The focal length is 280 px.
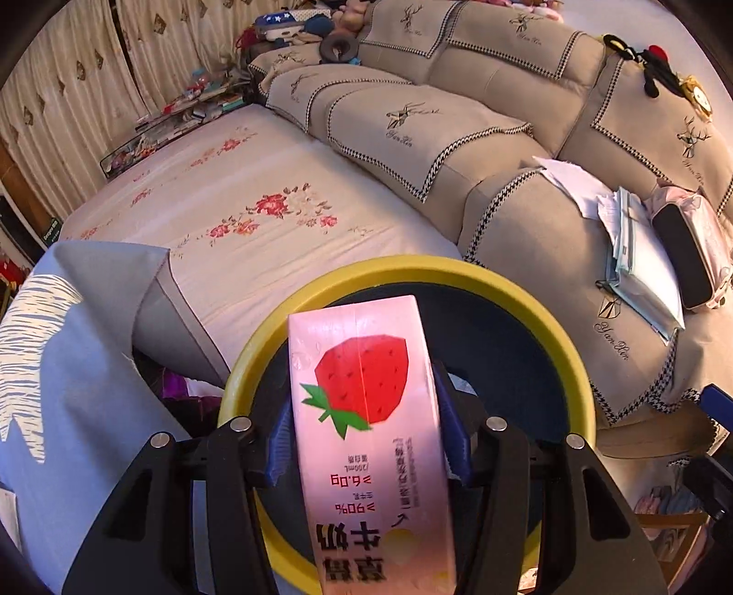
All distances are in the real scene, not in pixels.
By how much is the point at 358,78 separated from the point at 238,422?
1400 millimetres

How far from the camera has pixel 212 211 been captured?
0.933m

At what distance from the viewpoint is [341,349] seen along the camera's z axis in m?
0.093

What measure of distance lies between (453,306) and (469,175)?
0.569 m

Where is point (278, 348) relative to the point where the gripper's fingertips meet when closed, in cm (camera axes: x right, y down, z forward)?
(-5.1, -0.7, 3.3)

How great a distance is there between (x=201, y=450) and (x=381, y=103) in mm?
1025

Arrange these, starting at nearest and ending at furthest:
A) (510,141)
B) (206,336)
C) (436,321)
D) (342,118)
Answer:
(436,321), (206,336), (510,141), (342,118)

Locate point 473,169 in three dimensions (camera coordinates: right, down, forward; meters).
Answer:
(0.278, -0.336, 0.623)

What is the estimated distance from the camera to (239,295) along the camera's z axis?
72.9 centimetres

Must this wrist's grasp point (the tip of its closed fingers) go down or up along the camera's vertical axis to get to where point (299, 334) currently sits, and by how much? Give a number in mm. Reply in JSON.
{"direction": "up", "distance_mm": 23}

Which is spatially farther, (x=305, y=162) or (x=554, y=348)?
(x=305, y=162)

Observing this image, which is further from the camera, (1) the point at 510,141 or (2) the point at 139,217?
(2) the point at 139,217

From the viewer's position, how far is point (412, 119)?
707 millimetres

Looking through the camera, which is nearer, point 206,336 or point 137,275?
point 137,275

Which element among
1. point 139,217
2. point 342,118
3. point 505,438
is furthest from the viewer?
point 139,217

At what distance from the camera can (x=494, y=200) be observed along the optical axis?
22.54 inches

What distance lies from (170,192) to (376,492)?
147.3cm

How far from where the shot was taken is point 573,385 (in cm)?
14.2

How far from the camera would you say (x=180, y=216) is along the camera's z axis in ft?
3.073

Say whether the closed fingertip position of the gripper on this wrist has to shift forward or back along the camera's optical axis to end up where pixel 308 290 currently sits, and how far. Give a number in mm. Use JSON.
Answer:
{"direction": "forward", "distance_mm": 44}

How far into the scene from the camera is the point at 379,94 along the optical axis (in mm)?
830

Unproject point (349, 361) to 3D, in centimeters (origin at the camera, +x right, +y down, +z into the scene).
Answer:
(-0.5, 2.0, 9.1)

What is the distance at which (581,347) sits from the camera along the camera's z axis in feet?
1.561

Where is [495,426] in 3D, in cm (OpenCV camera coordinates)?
(3.9, 3.7, 7.0)

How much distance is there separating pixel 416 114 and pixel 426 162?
8.05 inches

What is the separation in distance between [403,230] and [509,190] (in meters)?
0.355

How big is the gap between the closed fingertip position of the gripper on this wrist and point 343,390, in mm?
44
